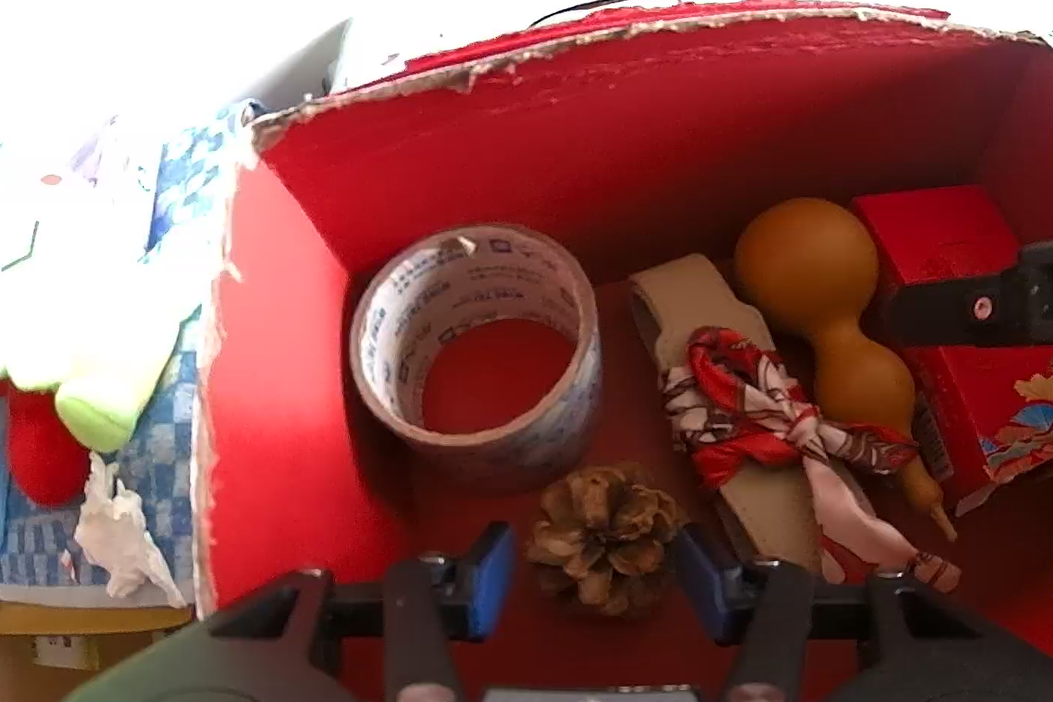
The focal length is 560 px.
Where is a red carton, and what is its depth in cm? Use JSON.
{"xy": [1006, 412], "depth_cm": 16.8}
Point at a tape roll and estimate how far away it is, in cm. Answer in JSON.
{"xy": [462, 279], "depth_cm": 21.1}
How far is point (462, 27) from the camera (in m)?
0.35
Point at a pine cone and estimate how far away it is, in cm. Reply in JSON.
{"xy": [596, 551], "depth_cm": 16.5}
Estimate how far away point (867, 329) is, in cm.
20.9
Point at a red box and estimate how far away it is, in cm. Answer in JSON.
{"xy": [634, 136], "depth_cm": 16.9}
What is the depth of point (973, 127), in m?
0.19
